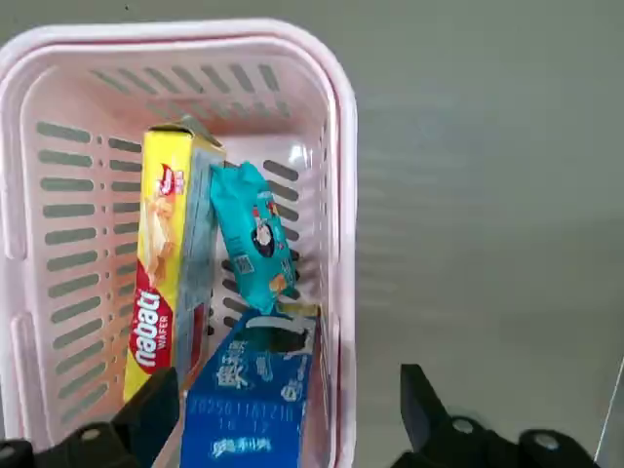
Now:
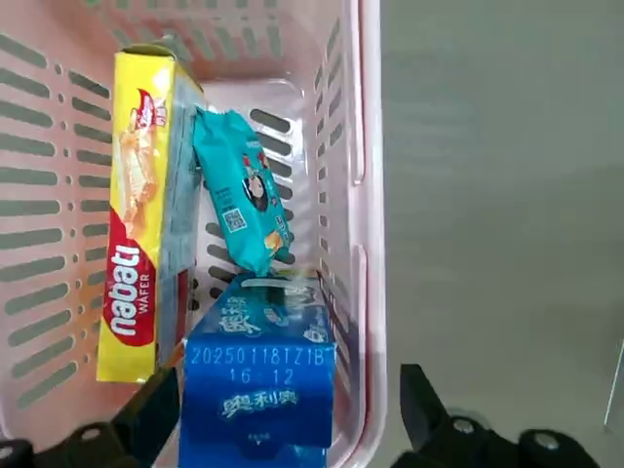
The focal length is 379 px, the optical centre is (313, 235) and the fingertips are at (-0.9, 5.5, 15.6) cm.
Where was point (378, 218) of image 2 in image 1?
[349, 295]
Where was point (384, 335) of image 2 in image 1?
[353, 391]
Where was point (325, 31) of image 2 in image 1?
[320, 116]
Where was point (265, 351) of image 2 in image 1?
[247, 406]
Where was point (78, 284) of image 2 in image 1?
[111, 317]
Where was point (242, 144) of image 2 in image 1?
[252, 197]
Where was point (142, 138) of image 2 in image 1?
[164, 204]
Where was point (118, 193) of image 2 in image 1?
[144, 249]
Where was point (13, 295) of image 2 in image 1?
[59, 334]
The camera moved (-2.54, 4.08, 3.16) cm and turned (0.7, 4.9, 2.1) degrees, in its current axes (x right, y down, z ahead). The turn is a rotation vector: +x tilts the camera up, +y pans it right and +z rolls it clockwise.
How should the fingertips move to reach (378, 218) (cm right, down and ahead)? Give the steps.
Match in image 1: (349, 295)
Lens distortion: small
Without the rotation = (349, 295) rotated by (-0.7, -4.9, -2.1) degrees = (319, 299)
Disparity in y = 299 - 218 = 81 px
Pixels from centre = 299 - 235 = 64 px
Depth = (focal length * move down - pixels from centre * move ahead) / disparity = (379 * 4.08 - 64 * 3.16) / 81 = (1546.32 - 202.24) / 81 = 1344.08 / 81 = 16.6 cm
Right of the camera = (x - centre x) * depth / focal length = (378 - 313) * 16.6 / 379 = 2.8 cm
Down from the camera = (y - centre y) * depth / focal length = (218 - 235) * 16.6 / 379 = -0.7 cm
Offset = (right, down, depth) - fingertips = (2.8, -0.7, 16.6) - (-0.9, 5.5, 15.6) = (3.7, -6.2, 1.0) cm
Between the fingers? no
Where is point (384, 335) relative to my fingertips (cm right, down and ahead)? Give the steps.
Match in image 1: (353, 391)
Lens distortion: small
Without the rotation = (353, 391) rotated by (-0.7, -4.9, -2.1) degrees = (326, 395)
Disparity in y = 395 - 335 = 60 px
Pixels from centre = 395 - 235 = 160 px
Depth = (focal length * move down - pixels from centre * move ahead) / disparity = (379 * 4.08 - 160 * 3.16) / 60 = (1546.32 - 505.6) / 60 = 1040.72 / 60 = 17.3 cm
Right of the camera = (x - centre x) * depth / focal length = (384 - 313) * 17.3 / 379 = 3.2 cm
Down from the camera = (y - centre y) * depth / focal length = (335 - 235) * 17.3 / 379 = 4.6 cm
Offset = (right, down, depth) - fingertips = (3.2, 4.6, 17.3) - (-0.9, 5.5, 15.6) = (4.1, -0.9, 1.7) cm
Between the fingers? no
